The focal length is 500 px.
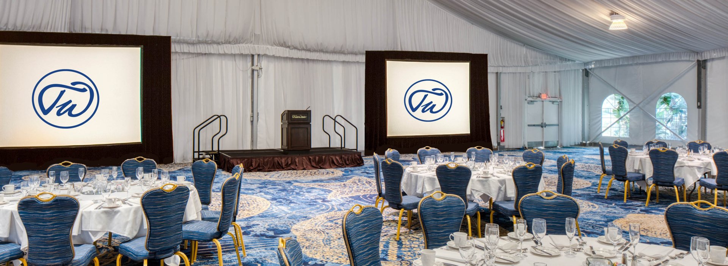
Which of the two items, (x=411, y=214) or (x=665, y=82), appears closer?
(x=411, y=214)

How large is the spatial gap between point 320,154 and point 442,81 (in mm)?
4958

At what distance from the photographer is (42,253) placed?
11.4 ft

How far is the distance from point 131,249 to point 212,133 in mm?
10246

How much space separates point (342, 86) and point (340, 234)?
1022cm

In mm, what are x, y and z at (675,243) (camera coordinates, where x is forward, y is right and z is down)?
(3451, 2163, 767)

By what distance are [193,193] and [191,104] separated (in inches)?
370

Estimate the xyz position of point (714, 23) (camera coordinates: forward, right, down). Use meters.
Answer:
(10.95, 7.72, -2.41)

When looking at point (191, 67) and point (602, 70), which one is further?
point (602, 70)

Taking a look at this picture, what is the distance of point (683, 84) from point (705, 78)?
701 mm

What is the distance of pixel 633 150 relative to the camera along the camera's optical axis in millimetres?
8211

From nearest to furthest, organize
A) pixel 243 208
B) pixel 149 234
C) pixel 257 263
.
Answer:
pixel 149 234
pixel 257 263
pixel 243 208

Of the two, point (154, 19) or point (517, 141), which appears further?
point (517, 141)

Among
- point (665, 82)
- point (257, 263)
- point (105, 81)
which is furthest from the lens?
point (665, 82)

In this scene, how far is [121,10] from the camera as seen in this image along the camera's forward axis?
12.3 m

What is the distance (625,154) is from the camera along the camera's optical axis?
7582 millimetres

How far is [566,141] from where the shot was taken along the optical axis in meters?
18.8

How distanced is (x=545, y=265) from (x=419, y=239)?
9.75 ft

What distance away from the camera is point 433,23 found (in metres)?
16.3

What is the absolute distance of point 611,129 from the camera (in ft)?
58.2

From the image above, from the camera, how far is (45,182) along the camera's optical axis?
4.86 m

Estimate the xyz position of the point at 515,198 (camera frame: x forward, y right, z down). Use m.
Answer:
(5.27, 1.61, 0.69)

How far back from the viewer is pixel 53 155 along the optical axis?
36.8 ft
